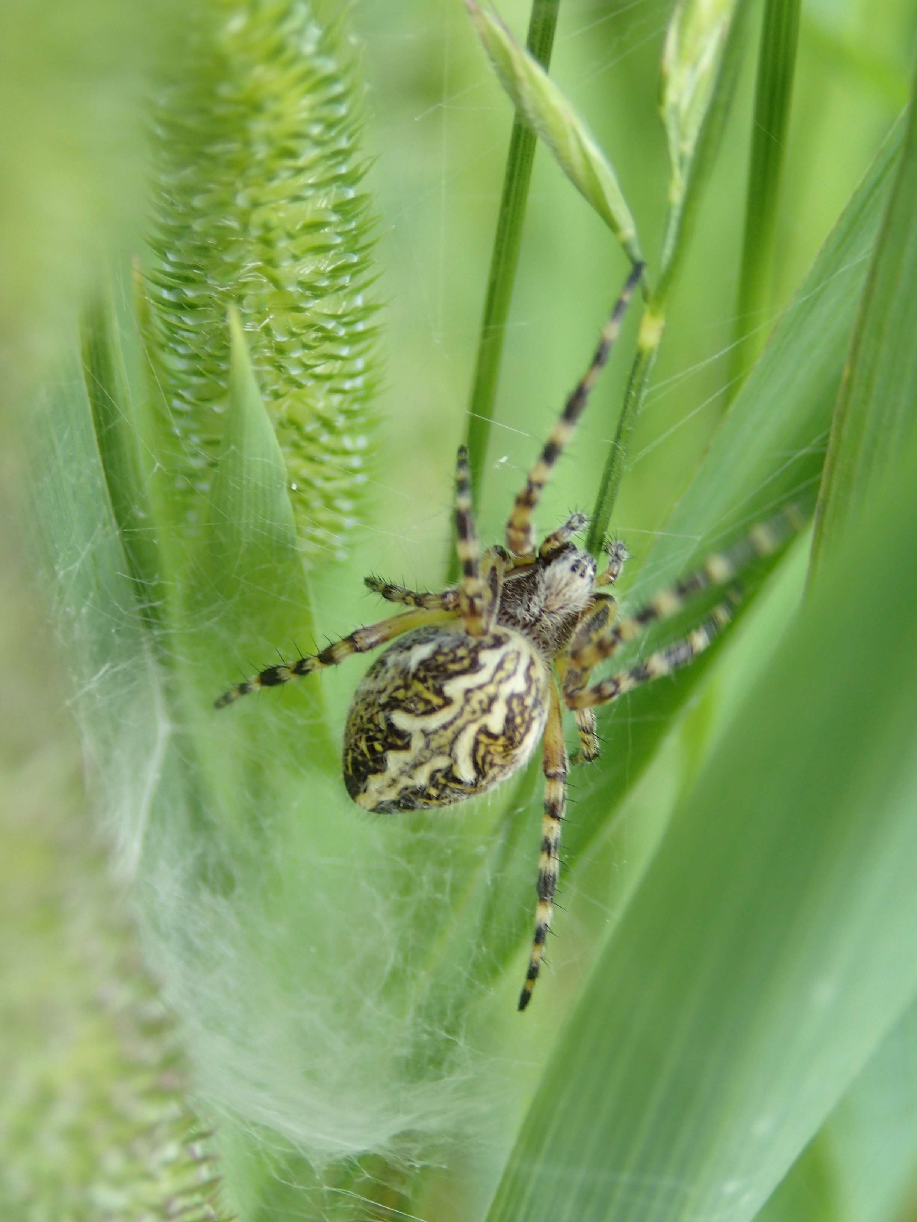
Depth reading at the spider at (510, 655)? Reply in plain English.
From the lens, the spider at (510, 655) is about 5.1 centimeters away.
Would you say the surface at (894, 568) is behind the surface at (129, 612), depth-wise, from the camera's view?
No
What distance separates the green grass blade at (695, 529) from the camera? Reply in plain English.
The camera is separated from the green grass blade at (695, 529) by 3.7 centimeters.
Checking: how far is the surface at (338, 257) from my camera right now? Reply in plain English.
Seen from the camera, the surface at (338, 257) lies at a depth of 3.7 centimeters.
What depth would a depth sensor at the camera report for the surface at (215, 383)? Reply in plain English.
The z-distance from the camera to the surface at (215, 383) is 3.9 centimeters.
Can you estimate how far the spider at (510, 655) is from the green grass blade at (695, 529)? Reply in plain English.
From the green grass blade at (695, 529) to the spider at (510, 655) it is 1.6 centimeters.
